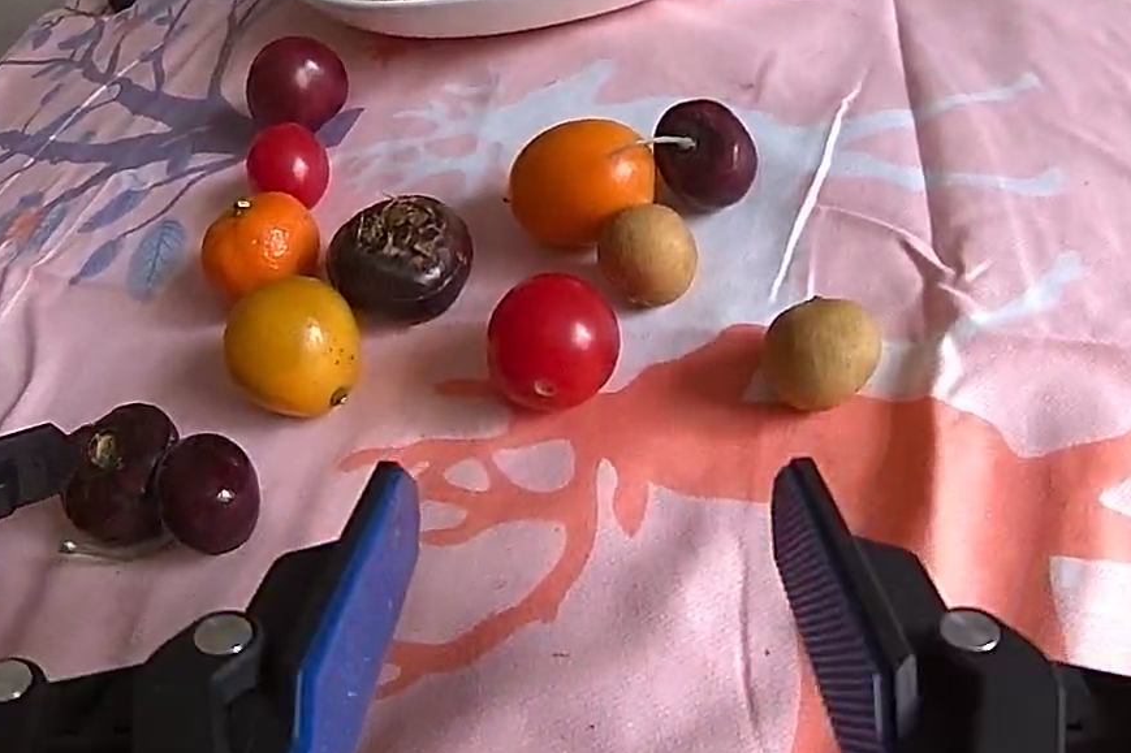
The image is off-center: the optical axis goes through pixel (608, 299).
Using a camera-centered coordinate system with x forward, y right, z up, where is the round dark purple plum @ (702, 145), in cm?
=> [21.3, 2.7, 3.5]
